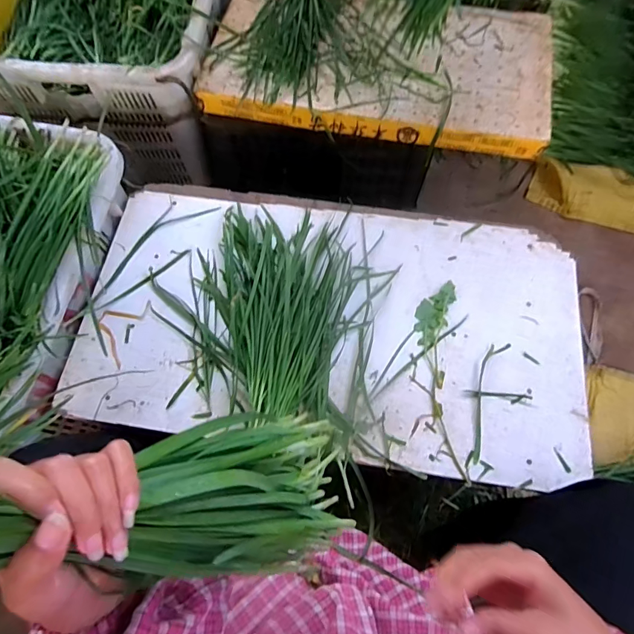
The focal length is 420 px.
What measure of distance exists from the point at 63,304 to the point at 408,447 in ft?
1.595

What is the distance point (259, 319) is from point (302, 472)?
30.1 cm

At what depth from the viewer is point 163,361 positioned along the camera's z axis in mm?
585

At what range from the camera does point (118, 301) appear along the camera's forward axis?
0.619m

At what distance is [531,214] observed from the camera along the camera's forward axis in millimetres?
989

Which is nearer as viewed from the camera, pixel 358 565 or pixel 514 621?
pixel 514 621

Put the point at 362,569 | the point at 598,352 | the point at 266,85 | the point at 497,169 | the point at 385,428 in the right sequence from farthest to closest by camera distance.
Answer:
the point at 497,169, the point at 598,352, the point at 266,85, the point at 385,428, the point at 362,569

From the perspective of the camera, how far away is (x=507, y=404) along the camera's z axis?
0.560 m

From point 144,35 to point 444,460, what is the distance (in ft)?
2.991

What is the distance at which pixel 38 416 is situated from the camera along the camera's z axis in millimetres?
515

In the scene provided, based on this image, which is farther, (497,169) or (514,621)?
(497,169)

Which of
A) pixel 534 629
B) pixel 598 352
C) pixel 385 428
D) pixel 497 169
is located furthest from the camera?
pixel 497 169

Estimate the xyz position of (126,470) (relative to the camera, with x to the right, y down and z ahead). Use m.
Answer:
(-0.093, 0.075, 0.205)

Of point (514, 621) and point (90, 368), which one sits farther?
point (90, 368)

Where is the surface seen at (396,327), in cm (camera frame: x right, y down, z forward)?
(11.4, 1.5, 60.2)

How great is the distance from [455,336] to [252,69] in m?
0.596

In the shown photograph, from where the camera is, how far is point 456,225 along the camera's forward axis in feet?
2.165

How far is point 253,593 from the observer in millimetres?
416

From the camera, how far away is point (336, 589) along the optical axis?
427mm

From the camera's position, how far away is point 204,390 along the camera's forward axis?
1.867ft

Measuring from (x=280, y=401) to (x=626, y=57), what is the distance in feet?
3.917

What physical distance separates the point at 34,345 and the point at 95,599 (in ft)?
1.244

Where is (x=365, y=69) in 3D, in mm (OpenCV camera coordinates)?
(89, -451, 770)
